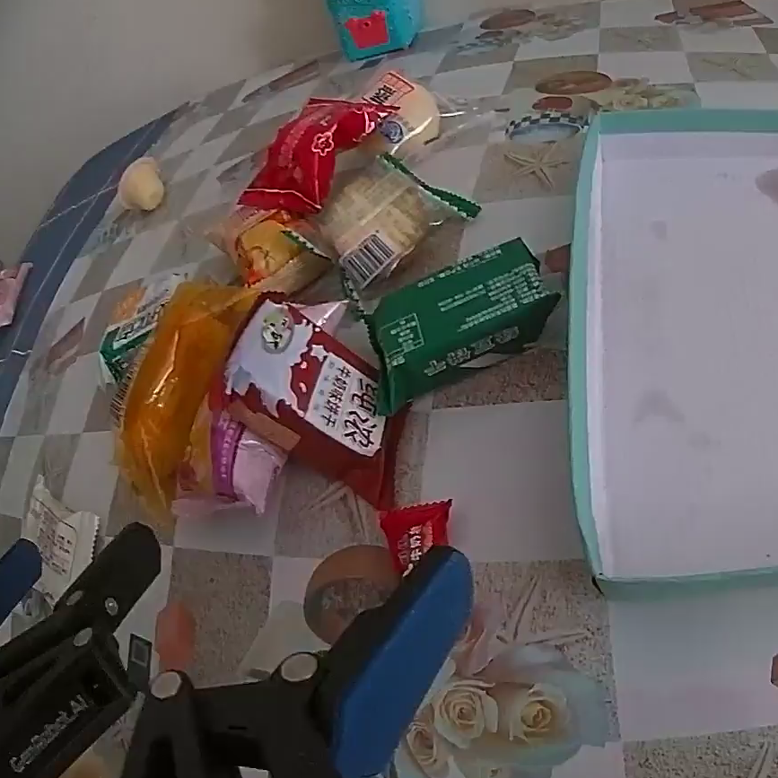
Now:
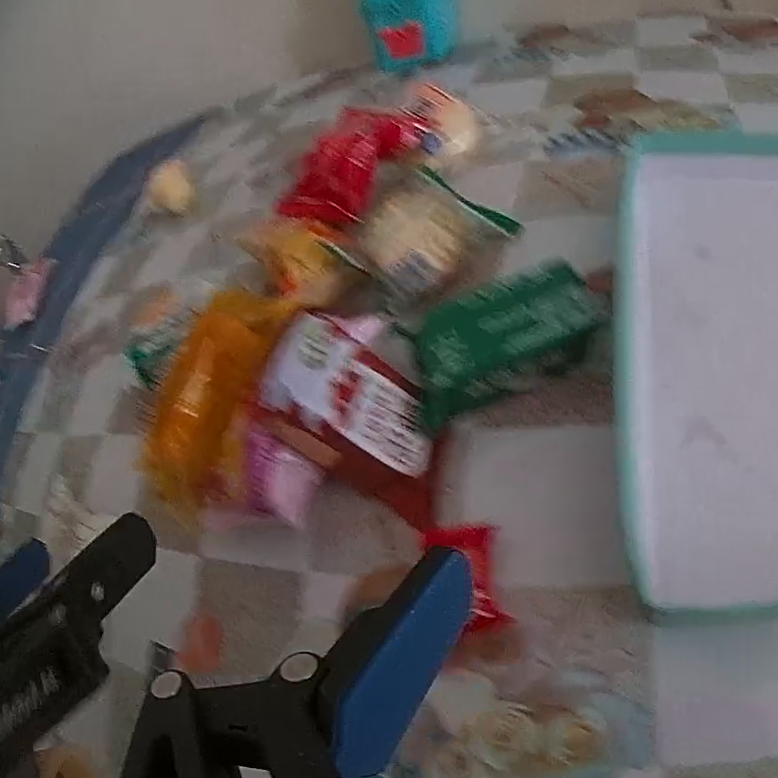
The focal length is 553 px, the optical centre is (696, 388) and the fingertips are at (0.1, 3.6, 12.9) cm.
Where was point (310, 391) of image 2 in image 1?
[271, 377]
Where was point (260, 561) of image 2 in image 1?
[229, 547]
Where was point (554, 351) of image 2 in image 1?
[509, 329]
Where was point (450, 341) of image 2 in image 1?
[409, 323]
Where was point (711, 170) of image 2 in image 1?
[669, 147]
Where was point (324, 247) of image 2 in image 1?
[288, 236]
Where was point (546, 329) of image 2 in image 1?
[502, 308]
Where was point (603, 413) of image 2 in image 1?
[558, 389]
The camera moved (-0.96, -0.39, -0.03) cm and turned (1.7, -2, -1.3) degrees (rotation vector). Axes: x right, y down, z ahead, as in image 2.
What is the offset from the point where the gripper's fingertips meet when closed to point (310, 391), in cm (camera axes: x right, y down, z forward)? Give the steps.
Match in image 1: (271, 377)
Lens distortion: too large to triangulate
Depth ≈ 14.8 cm
Right of the camera ≈ -12.6 cm
Down from the camera ≈ 0.1 cm
Offset = (right, down, depth) − fingertips = (-12.6, 0.1, 14.8) − (0.1, 3.6, 12.9) = (-12.7, -3.5, 1.9) cm
Is that point where the fingertips would close? no
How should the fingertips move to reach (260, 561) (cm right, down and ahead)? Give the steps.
Match in image 1: (229, 547)
Lens distortion: too large to triangulate
Depth ≈ 16.1 cm
Right of the camera ≈ -17.4 cm
Down from the camera ≈ 6.9 cm
Offset = (right, down, depth) − fingertips = (-17.4, 6.9, 16.1) − (0.1, 3.6, 12.9) = (-17.5, 3.3, 3.2) cm
Is that point where the fingertips would close? no
